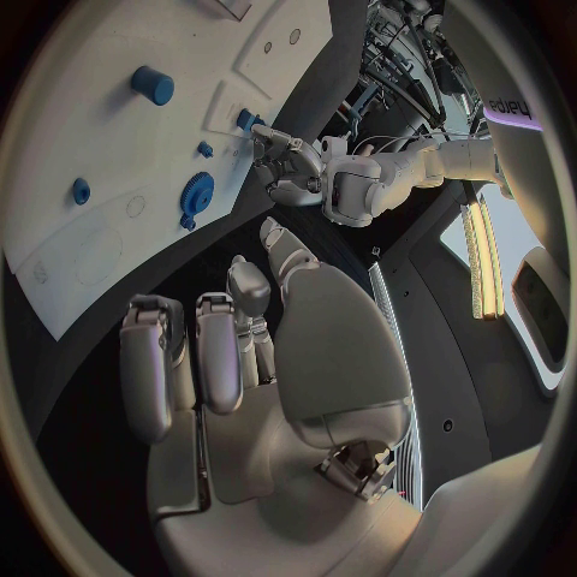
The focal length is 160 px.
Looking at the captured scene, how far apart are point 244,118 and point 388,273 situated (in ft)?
8.137

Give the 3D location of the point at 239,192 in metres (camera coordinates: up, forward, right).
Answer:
(0.188, 0.363, -0.109)

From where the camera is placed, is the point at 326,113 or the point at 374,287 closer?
the point at 326,113

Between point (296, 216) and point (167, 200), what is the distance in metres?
1.713

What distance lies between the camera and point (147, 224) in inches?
6.13

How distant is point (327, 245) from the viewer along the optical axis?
207.5 cm

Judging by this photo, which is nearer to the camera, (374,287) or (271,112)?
(271,112)

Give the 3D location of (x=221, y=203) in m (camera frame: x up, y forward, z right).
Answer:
(0.146, 0.315, -0.134)

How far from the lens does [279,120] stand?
10.53 inches

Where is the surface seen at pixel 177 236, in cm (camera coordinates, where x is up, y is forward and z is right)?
(7.2, 23.6, -18.2)

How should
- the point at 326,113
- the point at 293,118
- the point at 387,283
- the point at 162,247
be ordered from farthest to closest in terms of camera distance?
the point at 387,283, the point at 326,113, the point at 293,118, the point at 162,247

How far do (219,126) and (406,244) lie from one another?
2.787 meters

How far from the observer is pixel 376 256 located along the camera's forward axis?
2.436 m

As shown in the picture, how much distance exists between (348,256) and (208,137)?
8.347 ft

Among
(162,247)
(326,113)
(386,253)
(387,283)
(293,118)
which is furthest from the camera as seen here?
(386,253)

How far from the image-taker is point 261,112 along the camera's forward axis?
19.8cm

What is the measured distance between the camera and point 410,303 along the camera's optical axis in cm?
149.9

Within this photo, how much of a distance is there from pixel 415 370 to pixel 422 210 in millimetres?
2358

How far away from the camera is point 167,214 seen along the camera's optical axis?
7.21 inches

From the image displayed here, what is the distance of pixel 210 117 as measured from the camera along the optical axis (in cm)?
13.4

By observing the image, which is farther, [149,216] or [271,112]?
[271,112]

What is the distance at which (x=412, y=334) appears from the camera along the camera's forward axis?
128.5 cm

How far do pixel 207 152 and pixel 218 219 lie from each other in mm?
203
